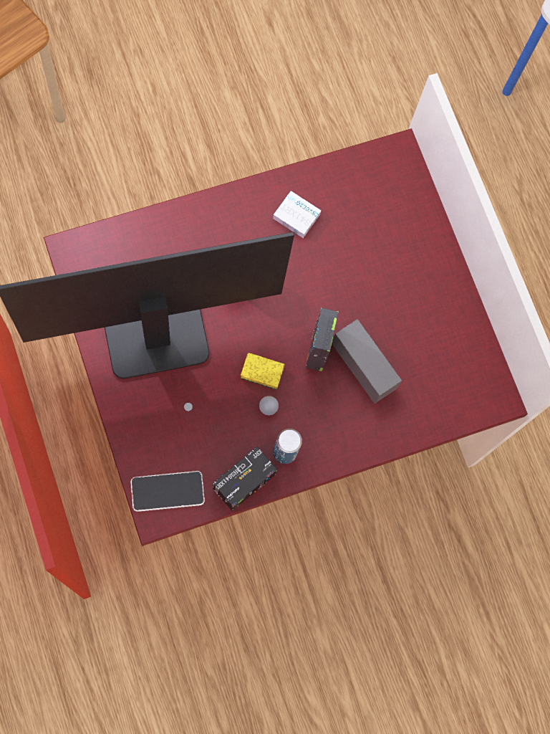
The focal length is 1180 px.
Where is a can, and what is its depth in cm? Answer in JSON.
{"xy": [287, 446], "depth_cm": 248.5}
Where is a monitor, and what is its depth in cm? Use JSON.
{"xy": [150, 301], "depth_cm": 239.6}
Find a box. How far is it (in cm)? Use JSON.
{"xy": [321, 339], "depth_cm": 251.4}
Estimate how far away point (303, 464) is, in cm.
261.4
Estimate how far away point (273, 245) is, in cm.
225.4
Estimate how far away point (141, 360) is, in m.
2.64
